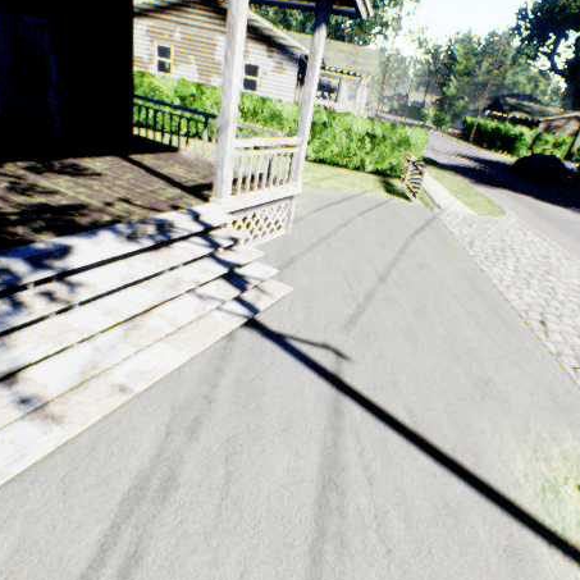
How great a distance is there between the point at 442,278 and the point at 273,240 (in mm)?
3651

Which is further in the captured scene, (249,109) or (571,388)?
(249,109)

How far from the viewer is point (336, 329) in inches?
234

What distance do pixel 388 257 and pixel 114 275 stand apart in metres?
5.95

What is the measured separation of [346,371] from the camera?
510 centimetres

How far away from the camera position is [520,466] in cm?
414

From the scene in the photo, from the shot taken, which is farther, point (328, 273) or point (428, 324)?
point (328, 273)

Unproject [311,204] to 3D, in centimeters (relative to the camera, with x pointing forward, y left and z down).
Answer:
(1187, -66, -251)

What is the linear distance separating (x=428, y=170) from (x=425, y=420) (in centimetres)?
1972

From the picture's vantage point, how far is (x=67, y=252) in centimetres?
453

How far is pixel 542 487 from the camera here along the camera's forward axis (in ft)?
12.9

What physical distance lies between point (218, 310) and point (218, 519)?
2.79 m

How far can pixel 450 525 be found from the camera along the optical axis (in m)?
3.45

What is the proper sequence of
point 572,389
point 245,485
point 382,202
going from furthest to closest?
point 382,202 → point 572,389 → point 245,485

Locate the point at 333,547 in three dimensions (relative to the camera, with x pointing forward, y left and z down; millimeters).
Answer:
(3159, -340, 1960)

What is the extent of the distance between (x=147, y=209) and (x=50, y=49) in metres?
5.00

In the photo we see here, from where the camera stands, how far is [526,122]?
209 ft

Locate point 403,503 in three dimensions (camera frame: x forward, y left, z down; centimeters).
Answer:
(357, -100, 187)

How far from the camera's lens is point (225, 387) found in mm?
4541

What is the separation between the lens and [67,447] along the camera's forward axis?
3.61 m

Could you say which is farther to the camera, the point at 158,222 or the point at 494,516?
the point at 158,222

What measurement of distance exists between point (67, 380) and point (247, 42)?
23966 mm

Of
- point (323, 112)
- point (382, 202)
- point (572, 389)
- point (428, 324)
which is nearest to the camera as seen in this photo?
point (572, 389)
